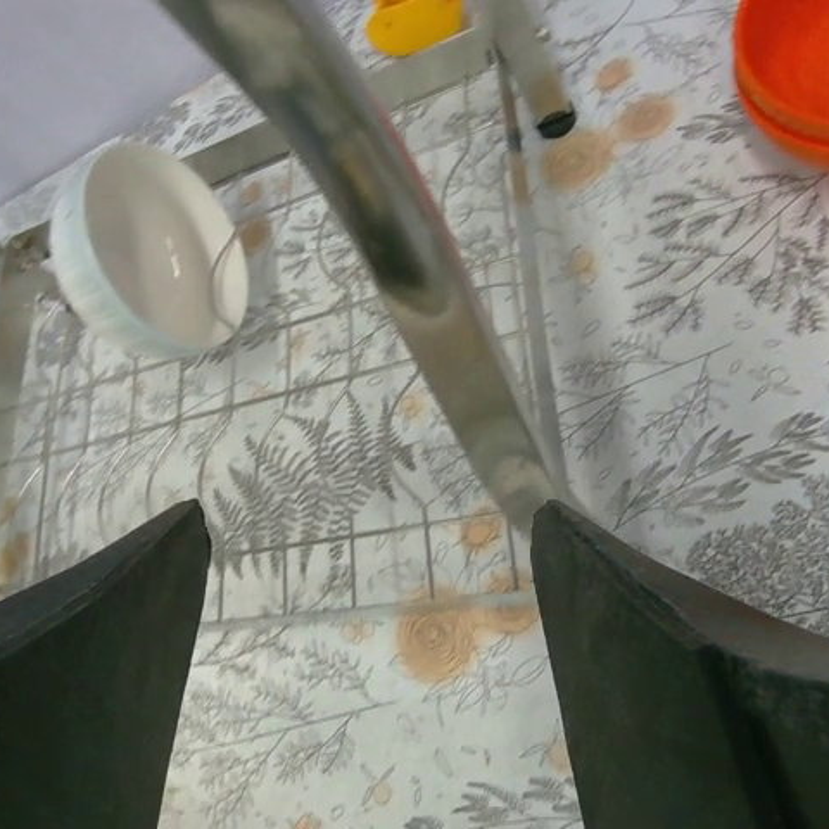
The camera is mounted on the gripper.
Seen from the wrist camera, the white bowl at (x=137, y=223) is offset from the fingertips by 14.0 cm to the left.
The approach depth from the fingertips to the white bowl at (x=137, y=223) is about 29.5 cm.
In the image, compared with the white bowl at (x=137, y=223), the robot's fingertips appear lower.
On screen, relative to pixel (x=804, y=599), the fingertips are higher.
